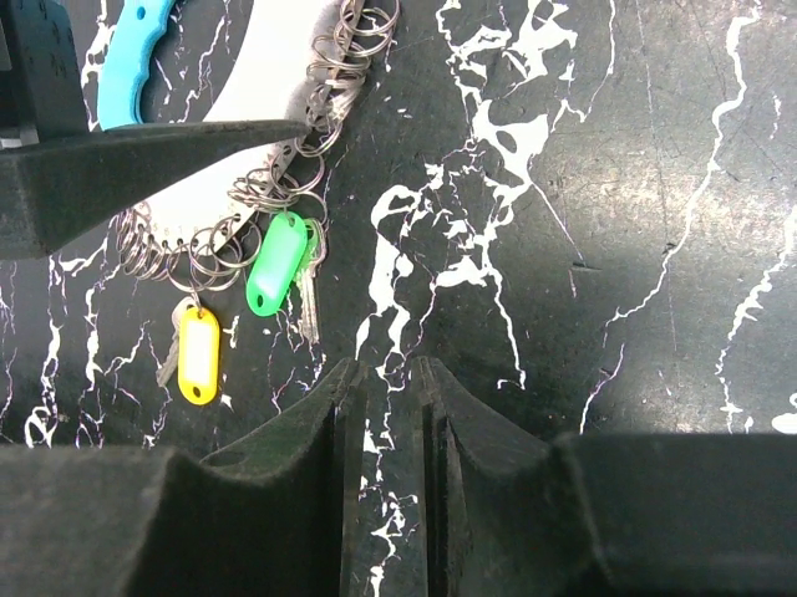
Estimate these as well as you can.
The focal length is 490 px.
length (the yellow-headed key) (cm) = 4.8
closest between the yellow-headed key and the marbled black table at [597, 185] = marbled black table
